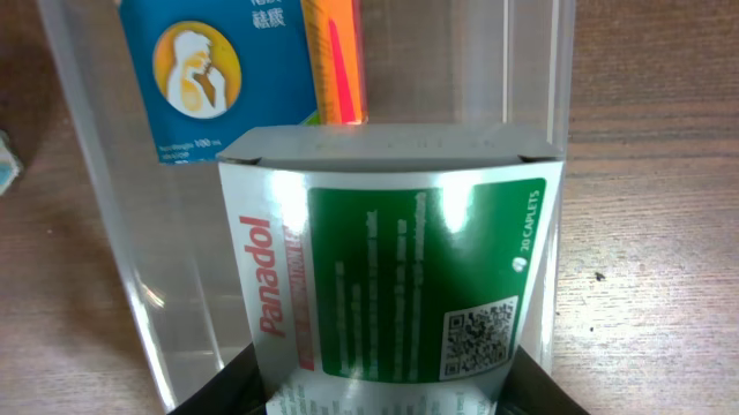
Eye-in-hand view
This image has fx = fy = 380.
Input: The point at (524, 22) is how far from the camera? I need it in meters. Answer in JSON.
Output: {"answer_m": 0.18}
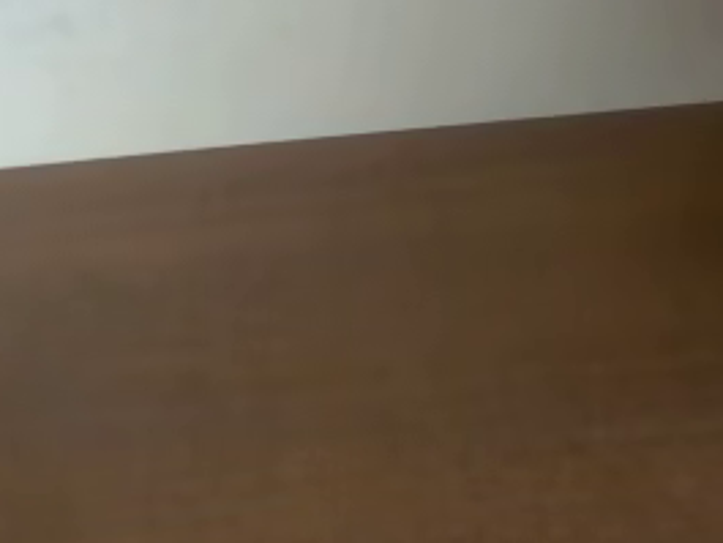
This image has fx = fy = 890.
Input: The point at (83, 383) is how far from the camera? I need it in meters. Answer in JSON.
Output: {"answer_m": 0.39}
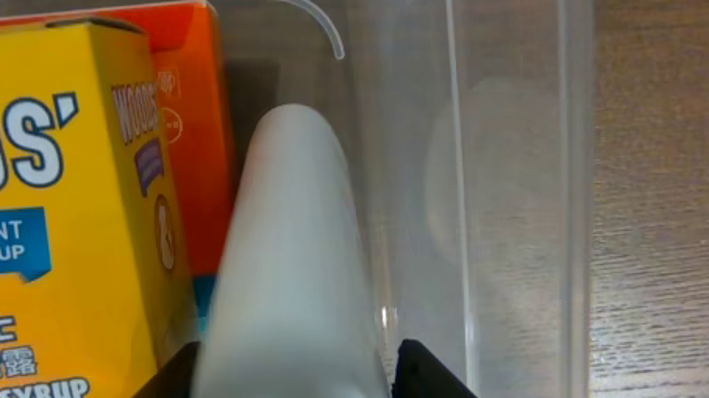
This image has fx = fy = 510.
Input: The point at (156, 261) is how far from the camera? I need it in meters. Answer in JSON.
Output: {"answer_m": 0.09}
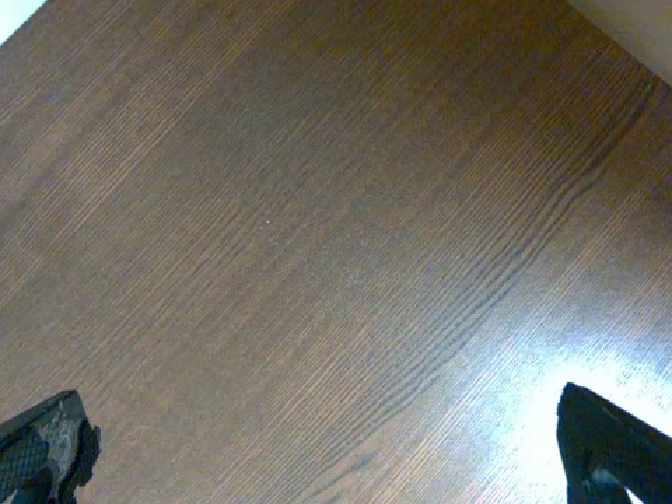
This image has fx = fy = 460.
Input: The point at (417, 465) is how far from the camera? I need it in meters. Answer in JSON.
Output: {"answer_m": 0.33}
